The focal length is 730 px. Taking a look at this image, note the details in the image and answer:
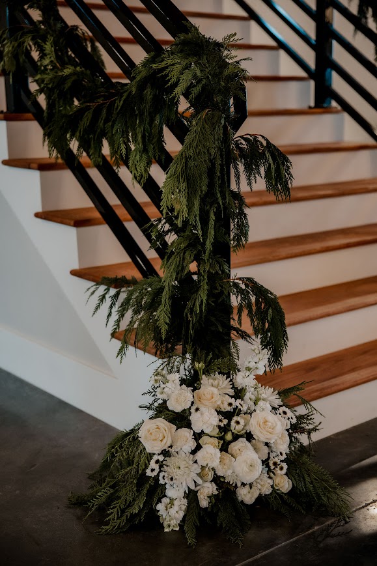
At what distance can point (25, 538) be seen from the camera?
6.48ft

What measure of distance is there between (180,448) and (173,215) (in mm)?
640

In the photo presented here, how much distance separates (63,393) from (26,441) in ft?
1.34

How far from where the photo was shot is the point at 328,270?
116 inches

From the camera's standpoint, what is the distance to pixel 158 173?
3.04 meters

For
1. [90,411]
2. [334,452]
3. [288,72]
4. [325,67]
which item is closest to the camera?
[334,452]

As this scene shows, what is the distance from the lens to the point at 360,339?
111 inches

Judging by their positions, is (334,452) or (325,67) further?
(325,67)

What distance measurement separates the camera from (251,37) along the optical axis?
165 inches

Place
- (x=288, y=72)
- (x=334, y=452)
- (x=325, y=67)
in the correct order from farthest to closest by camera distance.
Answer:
1. (x=288, y=72)
2. (x=325, y=67)
3. (x=334, y=452)

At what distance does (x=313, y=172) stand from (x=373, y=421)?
4.15 feet

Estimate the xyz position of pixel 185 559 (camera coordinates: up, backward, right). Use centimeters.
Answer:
(-71, -186, -1)

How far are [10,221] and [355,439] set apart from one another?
163cm

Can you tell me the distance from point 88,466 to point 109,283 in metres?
0.65

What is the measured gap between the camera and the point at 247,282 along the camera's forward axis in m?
2.03

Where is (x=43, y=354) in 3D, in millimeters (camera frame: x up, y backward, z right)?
(-305, -3098, -619)

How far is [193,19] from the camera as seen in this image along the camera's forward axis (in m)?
3.83

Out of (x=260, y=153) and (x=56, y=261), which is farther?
(x=56, y=261)

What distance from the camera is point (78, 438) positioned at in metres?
2.63

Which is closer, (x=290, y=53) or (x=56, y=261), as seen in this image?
(x=56, y=261)

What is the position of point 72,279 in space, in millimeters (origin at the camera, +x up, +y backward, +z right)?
(12, -2736, -437)

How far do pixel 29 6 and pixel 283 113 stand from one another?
1.39 metres

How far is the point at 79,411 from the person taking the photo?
9.46 ft
